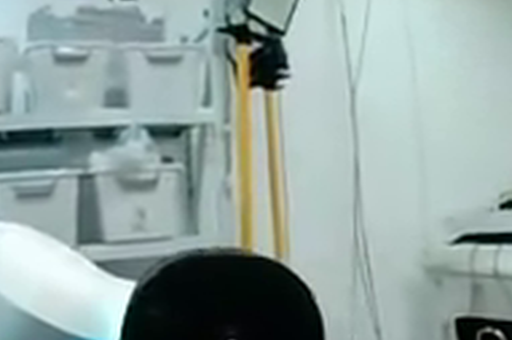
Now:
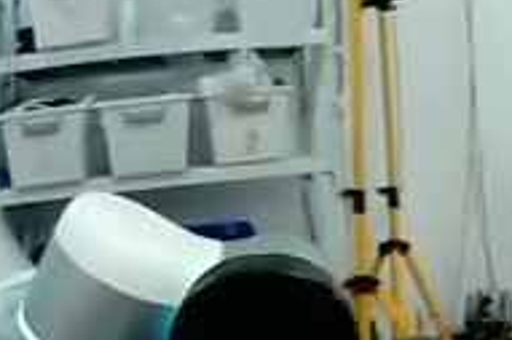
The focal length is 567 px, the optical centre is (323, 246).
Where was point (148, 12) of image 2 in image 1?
[41, 84]
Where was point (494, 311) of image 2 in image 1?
out of view
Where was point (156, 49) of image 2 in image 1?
[48, 122]
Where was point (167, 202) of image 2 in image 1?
hidden
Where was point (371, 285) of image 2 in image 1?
out of view
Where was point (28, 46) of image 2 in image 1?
out of view
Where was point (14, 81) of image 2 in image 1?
out of view
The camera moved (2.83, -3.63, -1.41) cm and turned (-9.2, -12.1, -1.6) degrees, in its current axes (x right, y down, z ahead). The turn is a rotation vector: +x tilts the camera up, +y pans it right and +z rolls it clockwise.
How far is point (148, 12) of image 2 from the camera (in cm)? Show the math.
Same point in image 1: (41, 84)
Lens distortion: too large to triangulate
Depth ≈ 162.4 cm
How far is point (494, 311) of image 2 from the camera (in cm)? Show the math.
Same point in image 1: out of view, so can't triangulate
Depth ≈ 263.0 cm
